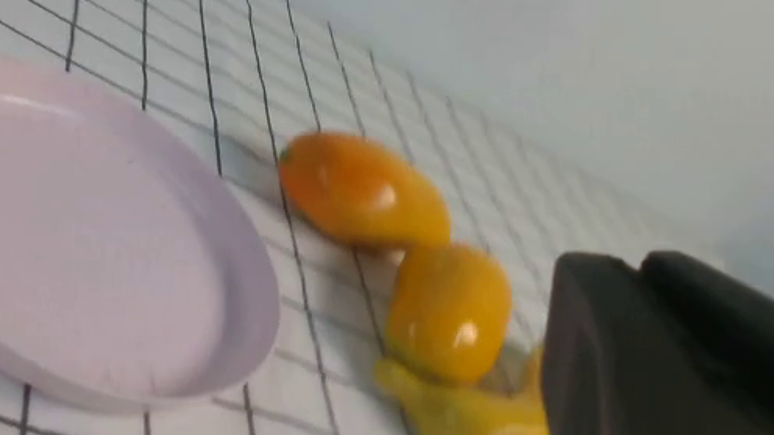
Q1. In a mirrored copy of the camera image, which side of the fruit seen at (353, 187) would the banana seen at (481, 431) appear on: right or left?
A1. left

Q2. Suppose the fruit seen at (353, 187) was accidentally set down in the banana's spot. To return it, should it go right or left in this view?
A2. left

